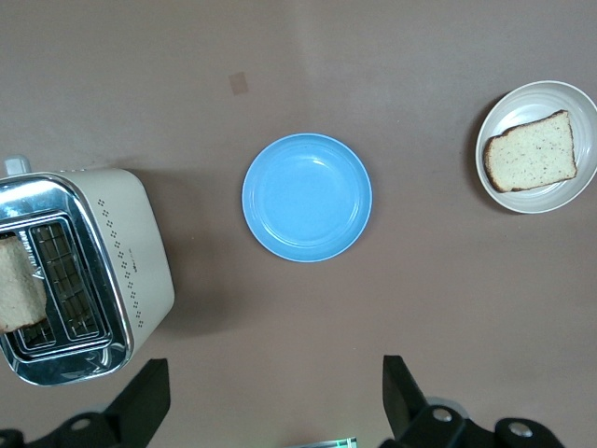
Report fingertip-to-blue plate at (308, 196) range. No need to be exact.
=> About 42 cm
What translation of the gripper, in its own frame, lands the fingertips on the toaster at (86, 228)? No need to be exact.
=> 23 cm to the left, 4 cm up and 24 cm forward
